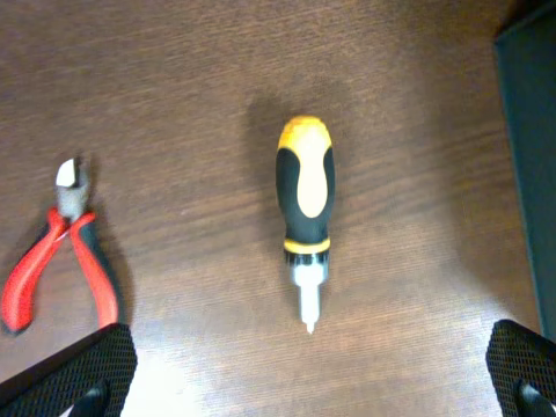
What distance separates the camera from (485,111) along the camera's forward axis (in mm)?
193

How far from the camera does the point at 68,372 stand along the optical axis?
75 millimetres

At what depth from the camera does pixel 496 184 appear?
199 millimetres

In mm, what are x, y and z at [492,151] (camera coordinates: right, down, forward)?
(118, -32, 196)

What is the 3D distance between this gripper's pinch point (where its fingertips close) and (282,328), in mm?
136

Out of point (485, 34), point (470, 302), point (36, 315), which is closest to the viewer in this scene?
point (485, 34)

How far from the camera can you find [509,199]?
19.9 centimetres

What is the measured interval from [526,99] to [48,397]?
0.21 m

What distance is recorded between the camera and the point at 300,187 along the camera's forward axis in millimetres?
180

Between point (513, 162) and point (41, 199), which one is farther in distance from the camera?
point (41, 199)

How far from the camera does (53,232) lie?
8.45 inches

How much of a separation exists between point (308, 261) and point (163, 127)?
0.351 feet

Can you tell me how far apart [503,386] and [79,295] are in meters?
0.23

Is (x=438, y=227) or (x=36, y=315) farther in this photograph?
(x=36, y=315)

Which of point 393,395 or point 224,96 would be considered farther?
point 393,395

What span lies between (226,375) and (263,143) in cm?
14.3

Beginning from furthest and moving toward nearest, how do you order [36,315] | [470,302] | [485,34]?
[36,315], [470,302], [485,34]

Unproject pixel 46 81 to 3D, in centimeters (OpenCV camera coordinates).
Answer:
(-12.4, -6.9, 21.4)

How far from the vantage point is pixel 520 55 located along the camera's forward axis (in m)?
0.17

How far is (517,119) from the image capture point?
0.18m

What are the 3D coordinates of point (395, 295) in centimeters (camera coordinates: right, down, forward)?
(6.9, 5.1, 21.5)

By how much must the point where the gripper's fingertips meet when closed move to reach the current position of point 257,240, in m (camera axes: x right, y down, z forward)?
(-0.019, -0.016, 0.123)

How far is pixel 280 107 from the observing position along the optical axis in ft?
0.67

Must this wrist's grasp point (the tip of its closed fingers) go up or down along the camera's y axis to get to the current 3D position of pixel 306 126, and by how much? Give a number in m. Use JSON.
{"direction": "up", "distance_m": 0.072}

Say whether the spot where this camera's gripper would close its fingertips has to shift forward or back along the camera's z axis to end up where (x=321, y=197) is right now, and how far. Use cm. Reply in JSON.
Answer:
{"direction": "forward", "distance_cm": 8.7}

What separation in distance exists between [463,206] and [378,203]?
49 mm

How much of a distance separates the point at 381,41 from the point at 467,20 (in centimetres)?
4.6
